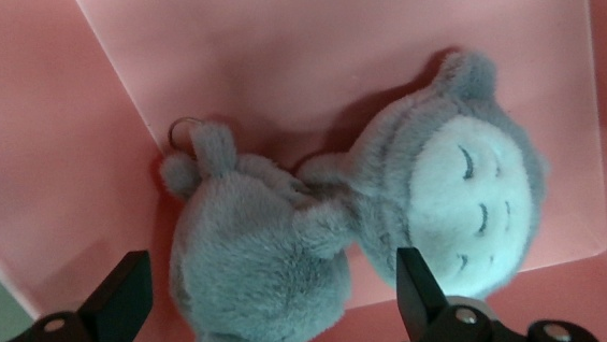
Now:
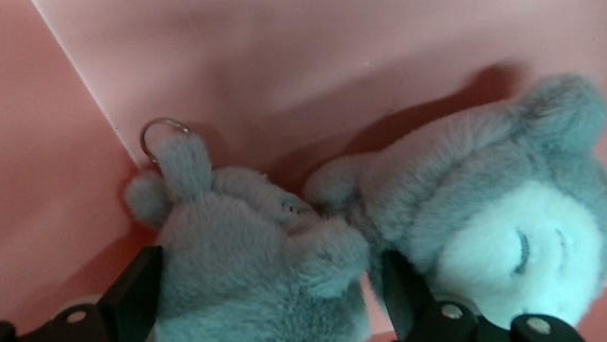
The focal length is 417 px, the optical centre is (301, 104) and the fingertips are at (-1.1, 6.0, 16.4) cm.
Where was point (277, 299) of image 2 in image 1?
[284, 255]
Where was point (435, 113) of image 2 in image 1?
[394, 97]
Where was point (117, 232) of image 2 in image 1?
[150, 201]
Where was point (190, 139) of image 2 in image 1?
[220, 127]
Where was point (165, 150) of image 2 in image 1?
[201, 134]
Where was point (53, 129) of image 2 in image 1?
[101, 123]
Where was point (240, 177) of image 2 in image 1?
[257, 162]
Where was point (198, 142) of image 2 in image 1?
[226, 130]
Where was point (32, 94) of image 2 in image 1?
[86, 94]
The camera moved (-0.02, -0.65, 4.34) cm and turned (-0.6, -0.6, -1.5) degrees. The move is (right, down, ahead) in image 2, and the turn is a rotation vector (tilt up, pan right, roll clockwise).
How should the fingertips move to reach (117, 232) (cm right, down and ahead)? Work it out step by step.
Match in image 1: (150, 201)
Lens distortion: small
Corrected for the turn = (150, 201) rotated by (0.6, 0.6, 1.5) degrees = (153, 192)
Parallax in y = 192 − 232 = -40 px
Pixels from centre = 192 − 104 = 88 px
Depth = (focal length × move down − pixels from centre × move ahead) / parallax = (417 × (-0.65) − 88 × 4.34) / (-40) = (-271.05 − 381.92) / (-40) = -652.97 / (-40) = 16.3 cm
Right of the camera = (x − centre x) × depth / focal length = (117 − 301) × 16.3 / 417 = -7.2 cm
Down from the camera = (y − centre y) × depth / focal length = (232 − 104) × 16.3 / 417 = 5.0 cm
From the fingertips = (right, down, depth) − fingertips = (-7.2, 5.0, 16.3) − (-1.1, 6.0, 16.4) = (-6.1, -1.0, -0.1) cm
Between the fingers? no
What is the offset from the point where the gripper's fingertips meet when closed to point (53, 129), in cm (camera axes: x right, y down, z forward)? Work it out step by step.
Match in image 1: (101, 123)
Lens distortion: small
Corrected for the turn = (101, 123) rotated by (0.6, 0.6, 1.5) degrees = (106, 113)
Parallax in x = 106 − 53 = 53 px
Pixels from centre = 106 − 301 = -195 px
Depth = (focal length × move right − pixels from centre × move ahead) / parallax = (417 × (-0.02) − (-195) × 4.34) / 53 = (-8.34 − (-846.3)) / 53 = 837.96 / 53 = 15.8 cm
Right of the camera = (x − centre x) × depth / focal length = (53 − 301) × 15.8 / 417 = -9.4 cm
Down from the camera = (y − centre y) × depth / focal length = (129 − 104) × 15.8 / 417 = 0.9 cm
From the fingertips = (right, down, depth) − fingertips = (-9.4, 0.9, 15.8) − (-1.1, 6.0, 16.4) = (-8.3, -5.1, -0.6) cm
Between the fingers? no
